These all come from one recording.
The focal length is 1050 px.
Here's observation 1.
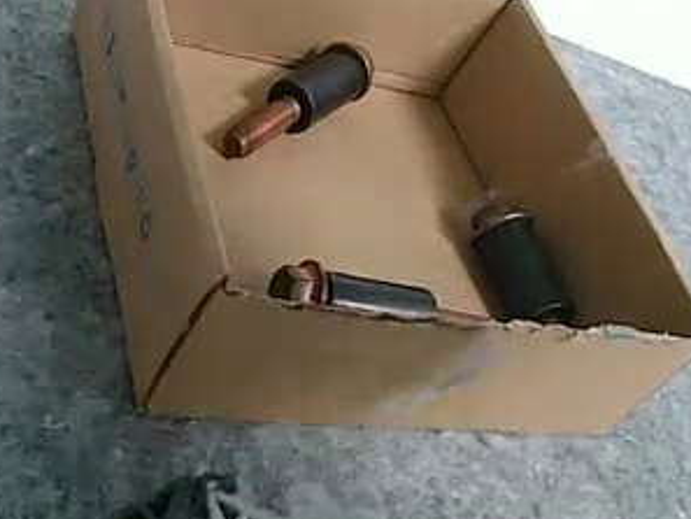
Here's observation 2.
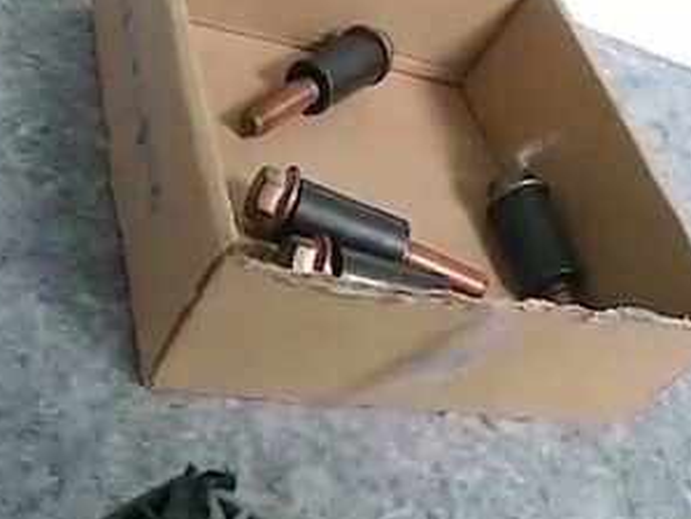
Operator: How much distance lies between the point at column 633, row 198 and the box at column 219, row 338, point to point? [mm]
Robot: about 143 mm
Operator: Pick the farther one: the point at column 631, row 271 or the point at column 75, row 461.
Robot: the point at column 631, row 271
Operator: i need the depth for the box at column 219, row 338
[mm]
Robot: about 228 mm
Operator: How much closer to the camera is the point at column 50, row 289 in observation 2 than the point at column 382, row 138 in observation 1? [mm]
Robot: 120 mm
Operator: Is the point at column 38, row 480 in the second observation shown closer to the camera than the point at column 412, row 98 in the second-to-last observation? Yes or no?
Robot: yes
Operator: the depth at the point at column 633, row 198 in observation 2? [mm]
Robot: about 312 mm
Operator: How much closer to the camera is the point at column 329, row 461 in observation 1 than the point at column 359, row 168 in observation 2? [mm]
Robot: 74 mm
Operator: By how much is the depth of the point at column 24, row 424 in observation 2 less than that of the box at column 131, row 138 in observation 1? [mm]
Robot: 47 mm
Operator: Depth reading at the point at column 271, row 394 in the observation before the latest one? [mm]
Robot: about 251 mm
